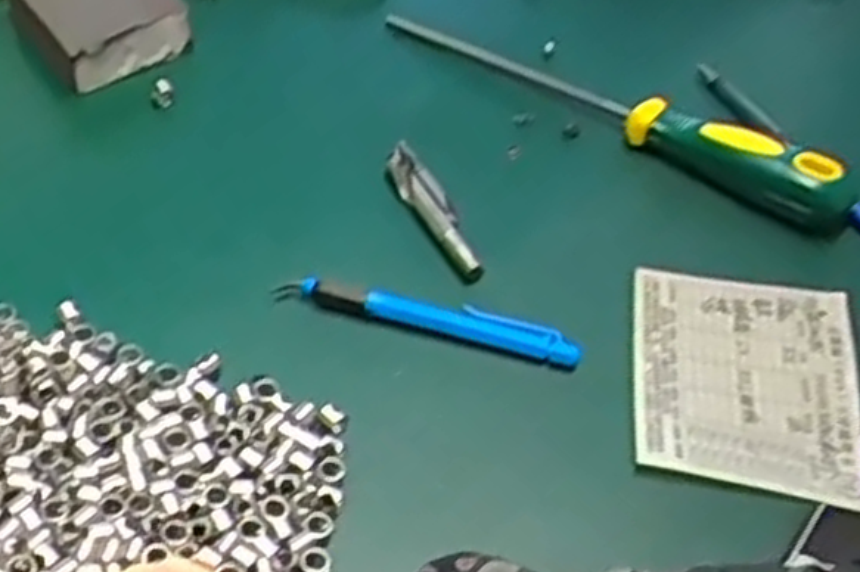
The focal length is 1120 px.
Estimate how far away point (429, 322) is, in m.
0.462
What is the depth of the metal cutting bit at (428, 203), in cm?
50.9
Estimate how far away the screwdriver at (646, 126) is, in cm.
55.8
